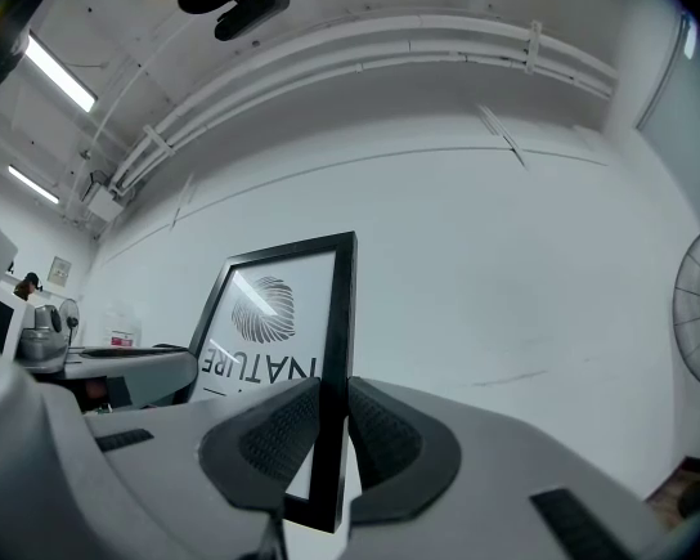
distance camera the point at (x=285, y=289)
I need it in inches. A rough figure will do. Just the number. 6
quick q: the point at (x=382, y=138) farther from cam than the point at (x=360, y=214)? yes
How far is it from the point at (x=360, y=214) over to the point at (x=285, y=289) in inches? A rough figure will do. Just the number. 31
Using depth, how far is the point at (x=481, y=313) from the point at (x=362, y=254) in inches? A rough figure will do. Just the number. 20
Which lies at a shorter distance from the camera: the point at (x=481, y=313) or the point at (x=211, y=261)? point at (x=481, y=313)
